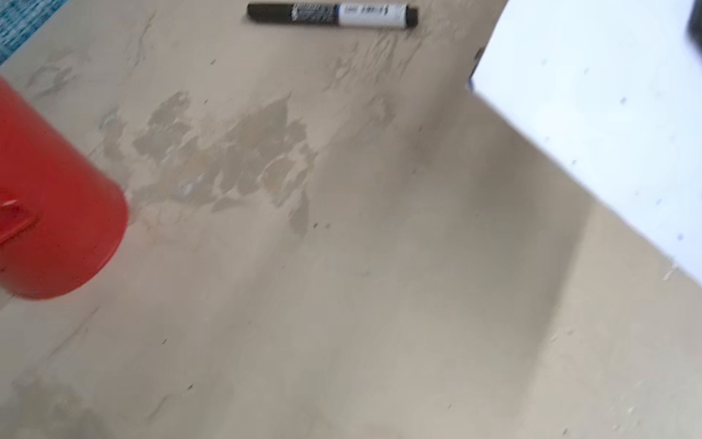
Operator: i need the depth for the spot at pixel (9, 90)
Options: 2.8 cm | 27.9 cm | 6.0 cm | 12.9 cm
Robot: 27.9 cm
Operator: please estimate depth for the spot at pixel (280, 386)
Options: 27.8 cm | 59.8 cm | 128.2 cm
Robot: 27.8 cm
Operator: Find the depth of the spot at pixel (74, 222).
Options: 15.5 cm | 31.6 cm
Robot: 31.6 cm
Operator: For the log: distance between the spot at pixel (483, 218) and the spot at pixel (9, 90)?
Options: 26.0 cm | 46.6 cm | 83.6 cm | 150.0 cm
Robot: 26.0 cm
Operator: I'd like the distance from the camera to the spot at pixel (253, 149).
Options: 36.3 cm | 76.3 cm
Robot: 36.3 cm
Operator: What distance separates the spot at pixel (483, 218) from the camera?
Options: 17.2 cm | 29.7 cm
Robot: 29.7 cm
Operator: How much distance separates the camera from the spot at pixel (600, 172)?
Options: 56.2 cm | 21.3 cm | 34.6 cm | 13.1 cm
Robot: 13.1 cm
